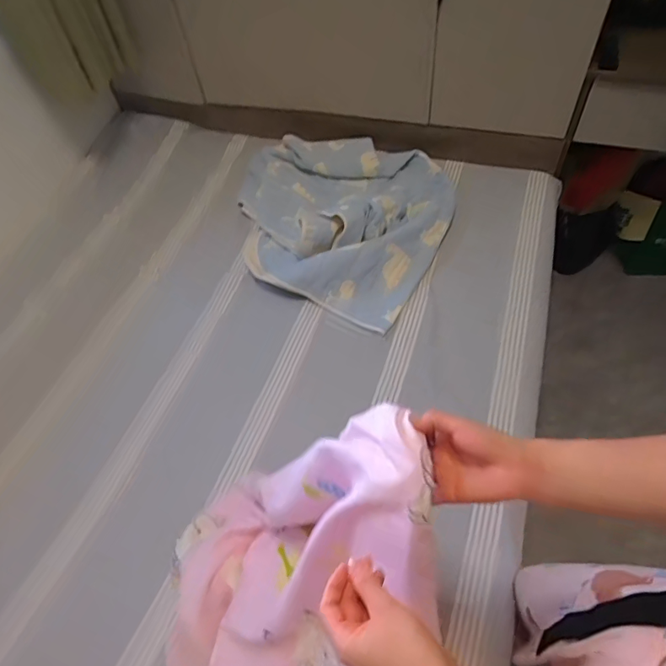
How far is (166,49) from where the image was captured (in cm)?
135.6

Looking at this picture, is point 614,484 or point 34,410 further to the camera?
point 34,410

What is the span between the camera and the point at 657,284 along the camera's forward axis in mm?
1633

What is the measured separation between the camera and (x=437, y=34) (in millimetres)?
1211

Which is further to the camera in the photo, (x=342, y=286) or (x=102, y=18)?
(x=102, y=18)

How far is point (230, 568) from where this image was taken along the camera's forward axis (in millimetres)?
777

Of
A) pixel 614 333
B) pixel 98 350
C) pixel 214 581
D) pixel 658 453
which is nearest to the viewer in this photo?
pixel 658 453

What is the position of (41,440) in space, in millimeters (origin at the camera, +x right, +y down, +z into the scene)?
(-719, 265, 1177)

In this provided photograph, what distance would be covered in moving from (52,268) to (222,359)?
0.479 metres

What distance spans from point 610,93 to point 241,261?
96.8 cm

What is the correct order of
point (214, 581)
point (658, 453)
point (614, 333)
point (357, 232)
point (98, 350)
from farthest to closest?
point (614, 333) > point (98, 350) > point (357, 232) > point (214, 581) > point (658, 453)

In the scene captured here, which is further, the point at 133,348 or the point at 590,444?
the point at 133,348

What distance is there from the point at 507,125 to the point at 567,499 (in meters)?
1.269

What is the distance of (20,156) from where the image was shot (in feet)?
3.779

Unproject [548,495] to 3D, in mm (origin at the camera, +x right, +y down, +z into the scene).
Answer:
(180, 135, 397)

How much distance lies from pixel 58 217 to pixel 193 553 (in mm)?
884

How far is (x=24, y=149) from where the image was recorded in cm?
115.6

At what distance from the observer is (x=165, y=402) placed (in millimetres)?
1262

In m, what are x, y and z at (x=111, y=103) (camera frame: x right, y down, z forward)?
(-0.684, -0.710, 1.472)

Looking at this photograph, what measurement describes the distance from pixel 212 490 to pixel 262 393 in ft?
0.932

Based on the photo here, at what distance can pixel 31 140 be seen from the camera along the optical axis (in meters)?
1.177

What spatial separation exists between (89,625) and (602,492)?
3.687ft

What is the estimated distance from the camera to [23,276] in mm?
1187
